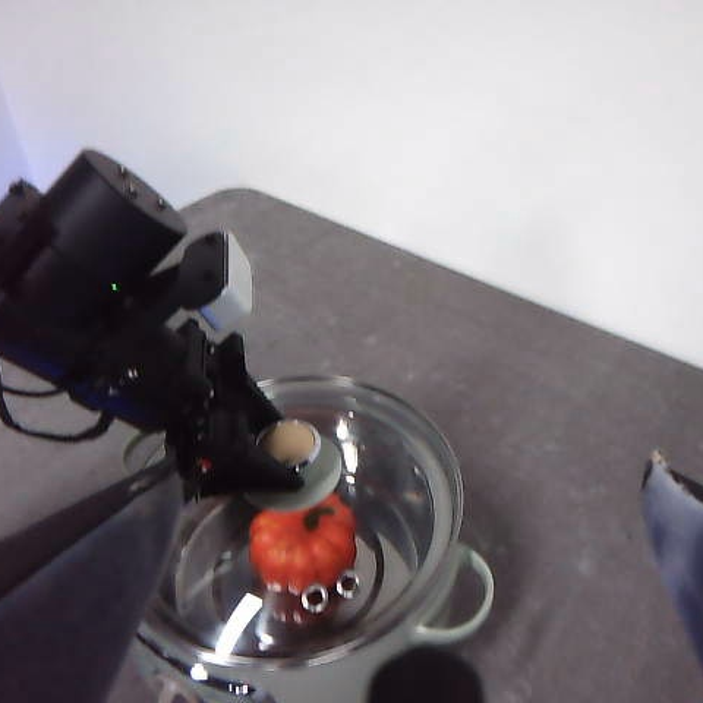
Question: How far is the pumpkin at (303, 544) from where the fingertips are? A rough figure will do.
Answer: About 38 cm

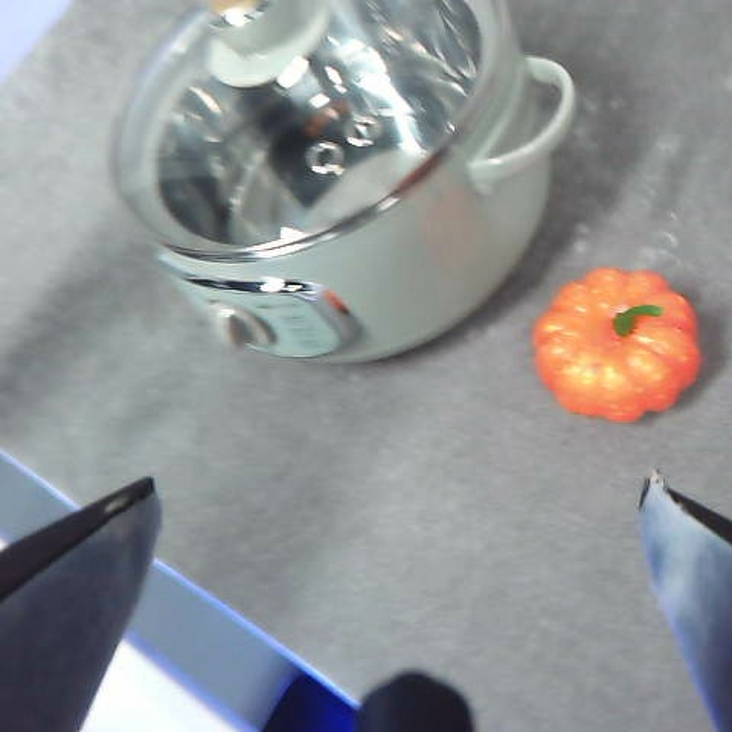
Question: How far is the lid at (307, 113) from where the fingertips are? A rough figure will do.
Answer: About 41 cm

